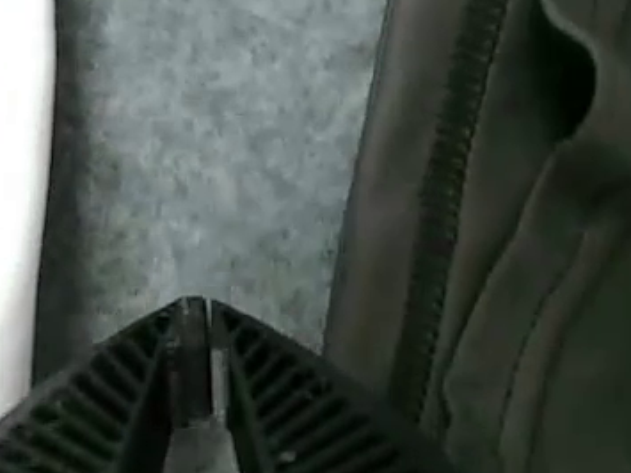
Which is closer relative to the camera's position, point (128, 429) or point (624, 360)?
point (128, 429)

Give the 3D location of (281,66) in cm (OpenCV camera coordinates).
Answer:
(-0.6, -2.8, 13.2)

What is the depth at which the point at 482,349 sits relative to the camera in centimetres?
13.9

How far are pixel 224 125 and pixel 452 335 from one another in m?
0.05

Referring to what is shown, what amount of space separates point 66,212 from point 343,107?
5.0cm

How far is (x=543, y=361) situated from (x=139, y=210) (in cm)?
7.2

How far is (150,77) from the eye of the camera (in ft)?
0.43

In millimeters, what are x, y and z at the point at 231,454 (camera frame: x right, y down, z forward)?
(-15, 38, 145)

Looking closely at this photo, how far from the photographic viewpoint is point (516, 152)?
0.445 feet

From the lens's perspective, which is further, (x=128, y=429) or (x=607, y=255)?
(x=607, y=255)

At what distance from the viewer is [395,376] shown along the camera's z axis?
138mm

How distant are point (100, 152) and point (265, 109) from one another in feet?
0.09

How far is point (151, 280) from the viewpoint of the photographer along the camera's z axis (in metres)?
0.14

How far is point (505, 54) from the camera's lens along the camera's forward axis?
0.433 feet

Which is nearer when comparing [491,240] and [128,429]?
[128,429]

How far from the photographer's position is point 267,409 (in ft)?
0.34

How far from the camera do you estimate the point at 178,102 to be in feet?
0.43

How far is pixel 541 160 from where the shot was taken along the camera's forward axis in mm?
137

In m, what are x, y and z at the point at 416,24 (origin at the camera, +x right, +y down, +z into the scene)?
(0.016, -0.035, 0.132)
